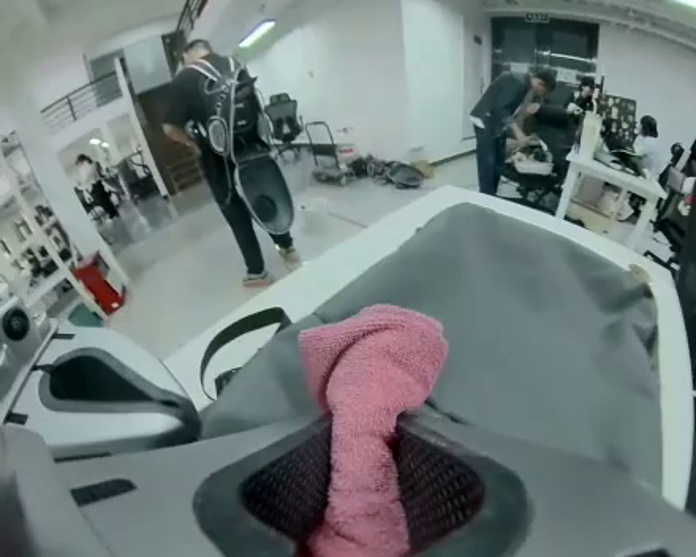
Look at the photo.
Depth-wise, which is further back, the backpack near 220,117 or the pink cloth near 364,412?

That's the backpack.

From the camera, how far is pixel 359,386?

81 mm.

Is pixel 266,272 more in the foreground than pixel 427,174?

yep

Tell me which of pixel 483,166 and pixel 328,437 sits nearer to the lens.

Pixel 328,437 is the nearer one.

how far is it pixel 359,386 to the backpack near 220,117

~1422 mm

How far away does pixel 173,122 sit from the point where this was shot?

975 mm, roughly.

